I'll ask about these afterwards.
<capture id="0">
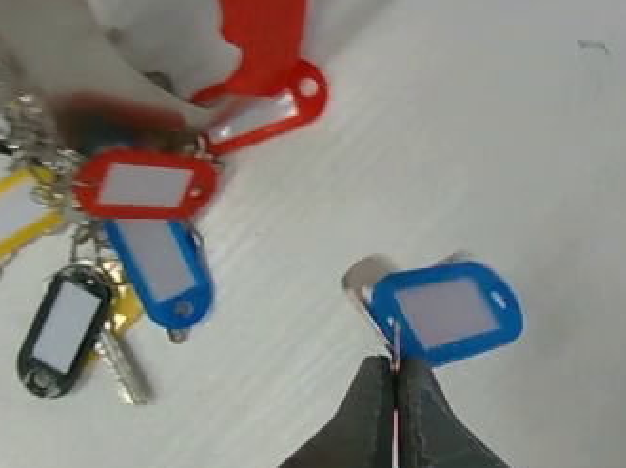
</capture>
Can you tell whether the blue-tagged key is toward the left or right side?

left

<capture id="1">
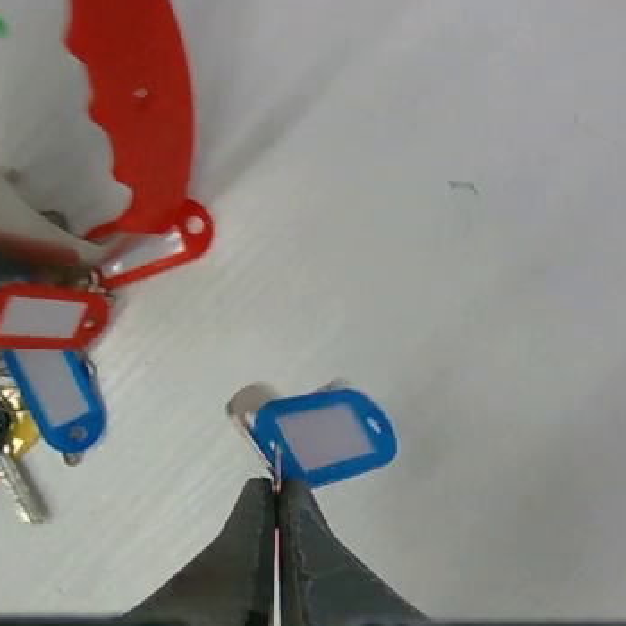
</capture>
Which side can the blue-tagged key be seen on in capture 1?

left

